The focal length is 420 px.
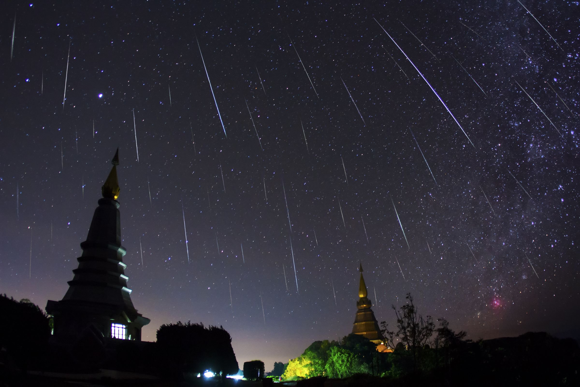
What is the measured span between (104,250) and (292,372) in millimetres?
33285

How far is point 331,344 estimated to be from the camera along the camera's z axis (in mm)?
65375

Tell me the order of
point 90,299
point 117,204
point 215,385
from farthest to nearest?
point 117,204 > point 90,299 > point 215,385

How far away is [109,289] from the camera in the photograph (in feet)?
166

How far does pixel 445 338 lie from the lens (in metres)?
33.2

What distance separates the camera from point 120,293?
2036 inches

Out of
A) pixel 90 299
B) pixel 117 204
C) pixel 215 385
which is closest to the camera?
pixel 215 385

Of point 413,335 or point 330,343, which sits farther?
point 330,343

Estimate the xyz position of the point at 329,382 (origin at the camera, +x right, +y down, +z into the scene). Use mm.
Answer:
(3337, 15759, 35062)

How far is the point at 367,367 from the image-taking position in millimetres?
55281

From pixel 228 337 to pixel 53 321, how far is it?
87.2 ft

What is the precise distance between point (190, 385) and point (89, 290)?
20425 millimetres

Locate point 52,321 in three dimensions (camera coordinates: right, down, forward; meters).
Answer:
(-31.40, 16.87, 55.62)

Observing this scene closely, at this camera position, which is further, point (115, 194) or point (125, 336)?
point (115, 194)

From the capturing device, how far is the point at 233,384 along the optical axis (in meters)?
40.9

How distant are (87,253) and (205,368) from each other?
963 inches

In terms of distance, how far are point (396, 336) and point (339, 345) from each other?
2406cm

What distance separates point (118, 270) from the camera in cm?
5419

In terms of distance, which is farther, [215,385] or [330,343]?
[330,343]

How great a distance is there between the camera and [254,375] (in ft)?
171

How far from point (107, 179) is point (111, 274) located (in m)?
15.6

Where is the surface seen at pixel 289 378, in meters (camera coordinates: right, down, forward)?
(-0.02, 29.12, 66.06)

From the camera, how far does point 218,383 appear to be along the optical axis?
39.4 meters
